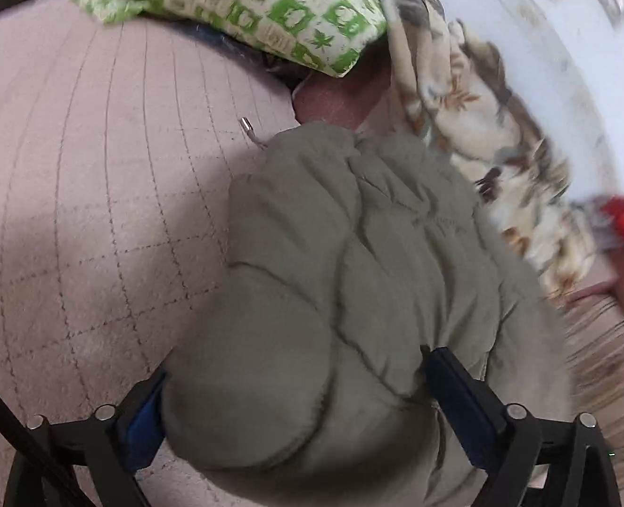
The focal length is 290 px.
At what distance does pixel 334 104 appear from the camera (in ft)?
1.247

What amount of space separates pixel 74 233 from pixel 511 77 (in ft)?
2.802

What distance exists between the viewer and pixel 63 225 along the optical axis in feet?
0.363

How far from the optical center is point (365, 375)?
0.096 meters

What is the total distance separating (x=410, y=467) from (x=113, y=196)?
0.655 ft

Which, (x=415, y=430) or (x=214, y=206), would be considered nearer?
(x=415, y=430)

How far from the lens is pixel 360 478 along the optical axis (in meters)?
0.079

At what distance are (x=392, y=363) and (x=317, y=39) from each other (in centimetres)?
31.6

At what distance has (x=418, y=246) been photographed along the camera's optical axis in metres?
0.132

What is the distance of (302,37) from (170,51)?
157 mm

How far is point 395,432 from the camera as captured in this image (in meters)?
0.089

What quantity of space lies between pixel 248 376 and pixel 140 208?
12.4cm

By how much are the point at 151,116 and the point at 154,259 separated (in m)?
0.137

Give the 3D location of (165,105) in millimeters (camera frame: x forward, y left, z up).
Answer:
(210, 130, 133)

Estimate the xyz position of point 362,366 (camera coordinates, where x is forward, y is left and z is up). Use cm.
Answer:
(9.8, -1.8, -4.0)

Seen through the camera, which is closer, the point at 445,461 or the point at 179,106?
the point at 445,461

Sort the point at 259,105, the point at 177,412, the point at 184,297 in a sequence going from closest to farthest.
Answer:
the point at 177,412
the point at 184,297
the point at 259,105

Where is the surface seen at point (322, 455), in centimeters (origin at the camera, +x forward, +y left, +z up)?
(8.0, -0.3, -6.8)

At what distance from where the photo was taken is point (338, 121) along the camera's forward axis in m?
0.390

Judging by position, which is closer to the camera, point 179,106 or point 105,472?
point 105,472

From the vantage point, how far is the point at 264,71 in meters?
0.367

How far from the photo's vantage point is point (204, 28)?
30.1cm

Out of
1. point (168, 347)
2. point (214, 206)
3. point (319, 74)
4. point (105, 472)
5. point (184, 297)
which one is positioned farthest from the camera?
point (319, 74)
